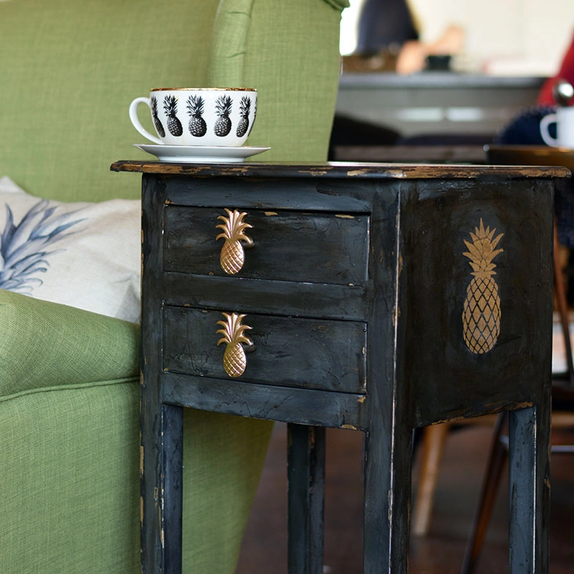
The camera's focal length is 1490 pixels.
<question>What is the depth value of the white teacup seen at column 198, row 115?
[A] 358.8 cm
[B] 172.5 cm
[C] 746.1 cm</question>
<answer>[B]</answer>
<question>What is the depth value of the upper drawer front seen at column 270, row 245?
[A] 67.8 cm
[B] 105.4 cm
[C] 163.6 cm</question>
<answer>[C]</answer>
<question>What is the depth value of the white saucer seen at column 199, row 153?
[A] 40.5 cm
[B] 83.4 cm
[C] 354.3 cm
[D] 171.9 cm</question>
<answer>[D]</answer>
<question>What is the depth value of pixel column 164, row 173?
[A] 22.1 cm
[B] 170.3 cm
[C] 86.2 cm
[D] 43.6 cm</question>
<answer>[B]</answer>
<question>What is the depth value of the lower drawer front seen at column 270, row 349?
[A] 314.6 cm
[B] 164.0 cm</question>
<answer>[B]</answer>
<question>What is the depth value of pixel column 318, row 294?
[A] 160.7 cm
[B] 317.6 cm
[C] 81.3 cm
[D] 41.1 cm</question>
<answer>[A]</answer>
